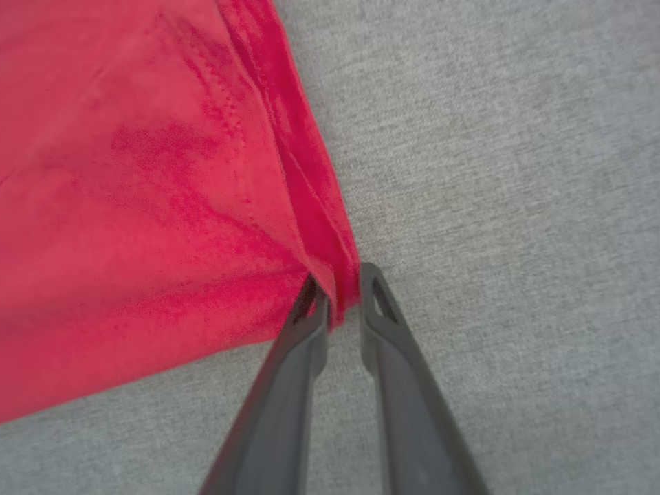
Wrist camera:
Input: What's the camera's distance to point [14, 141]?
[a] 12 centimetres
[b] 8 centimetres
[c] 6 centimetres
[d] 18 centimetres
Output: [a]
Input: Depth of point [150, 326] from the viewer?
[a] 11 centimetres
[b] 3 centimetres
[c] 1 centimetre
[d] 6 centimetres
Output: [a]
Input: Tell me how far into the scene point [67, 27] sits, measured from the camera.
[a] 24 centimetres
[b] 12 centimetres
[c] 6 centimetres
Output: [b]
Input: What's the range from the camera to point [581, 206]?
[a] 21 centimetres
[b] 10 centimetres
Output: [b]
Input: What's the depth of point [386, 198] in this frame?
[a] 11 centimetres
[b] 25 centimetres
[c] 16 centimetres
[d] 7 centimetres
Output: [a]
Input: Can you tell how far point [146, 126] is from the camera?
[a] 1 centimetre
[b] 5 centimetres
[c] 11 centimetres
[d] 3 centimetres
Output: [c]
